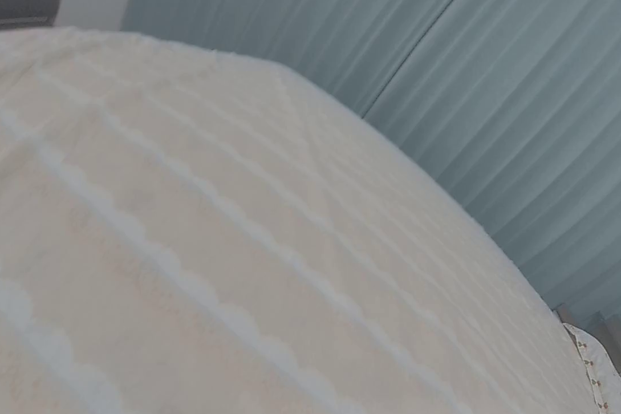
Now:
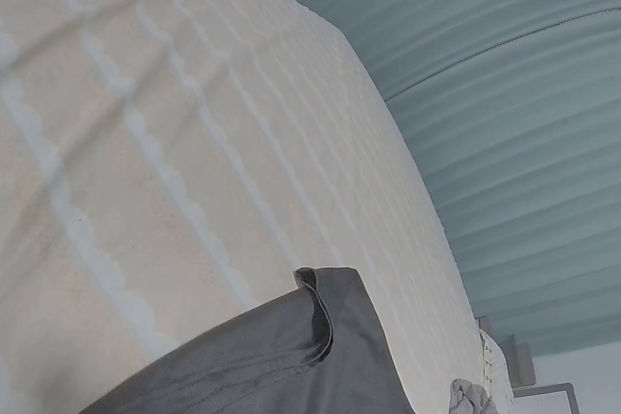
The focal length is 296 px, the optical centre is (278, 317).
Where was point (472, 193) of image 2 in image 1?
[495, 175]
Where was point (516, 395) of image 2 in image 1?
out of view
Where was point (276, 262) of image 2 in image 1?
out of view
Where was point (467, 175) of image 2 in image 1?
[482, 158]
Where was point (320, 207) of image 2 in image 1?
[252, 302]
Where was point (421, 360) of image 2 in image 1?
out of view
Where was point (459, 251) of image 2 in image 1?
[508, 244]
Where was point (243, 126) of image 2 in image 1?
[45, 225]
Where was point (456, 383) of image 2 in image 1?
out of view
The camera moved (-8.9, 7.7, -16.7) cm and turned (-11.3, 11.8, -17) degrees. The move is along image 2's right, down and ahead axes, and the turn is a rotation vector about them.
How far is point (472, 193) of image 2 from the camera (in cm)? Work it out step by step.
Same point in image 1: (495, 175)
Lens distortion: too large to triangulate
Depth ≈ 123.4 cm
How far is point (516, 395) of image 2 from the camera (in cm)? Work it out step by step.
Same point in image 1: out of view, so can't triangulate
Depth ≈ 133.9 cm
